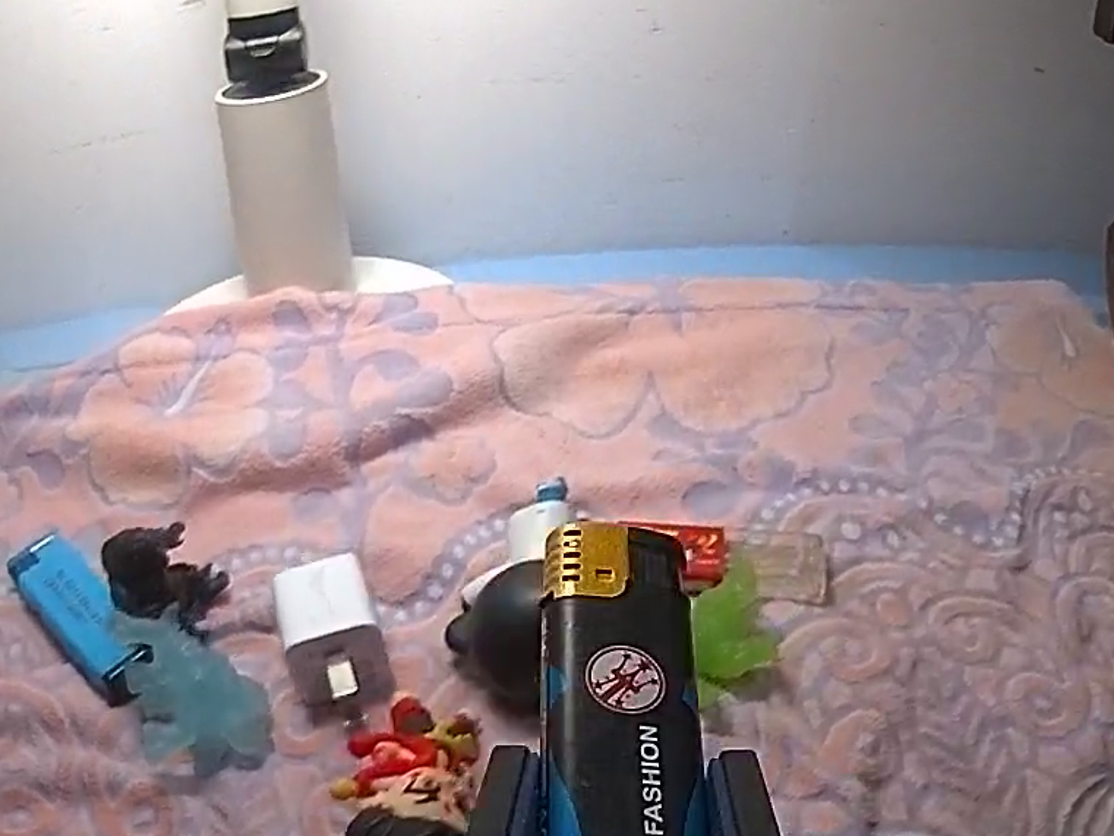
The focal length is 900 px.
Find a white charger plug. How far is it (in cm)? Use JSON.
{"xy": [330, 644], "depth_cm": 22.5}
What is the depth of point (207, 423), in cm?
29.9
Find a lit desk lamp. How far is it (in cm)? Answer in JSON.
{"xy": [278, 183], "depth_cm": 31.9}
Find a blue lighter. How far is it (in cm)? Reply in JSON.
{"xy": [73, 615], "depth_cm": 23.9}
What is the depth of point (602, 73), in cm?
38.9
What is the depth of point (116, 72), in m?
0.333
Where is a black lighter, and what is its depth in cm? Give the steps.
Position in the image: (622, 740)
Edges: (544, 791), (694, 791)
Apparent size = 694 - 544 = 150 px
Actual size ≈ 1.9 cm
Distance from the camera = focal length × actual size / apparent size = 900 × 1.9 / 150 = 11.4 cm
